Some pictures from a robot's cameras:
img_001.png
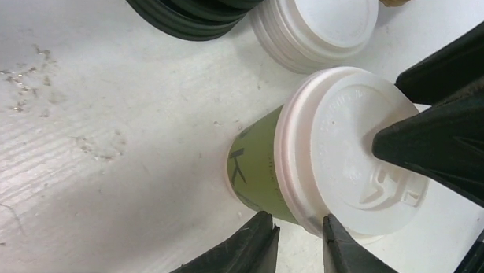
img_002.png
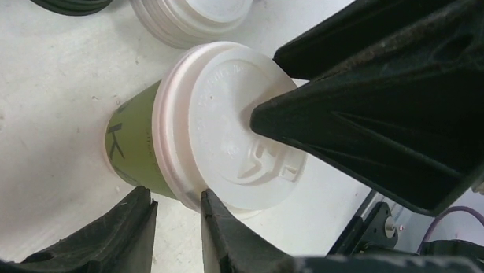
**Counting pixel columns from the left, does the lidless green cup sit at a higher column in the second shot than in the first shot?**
No.

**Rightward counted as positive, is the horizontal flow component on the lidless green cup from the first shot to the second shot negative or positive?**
Negative.

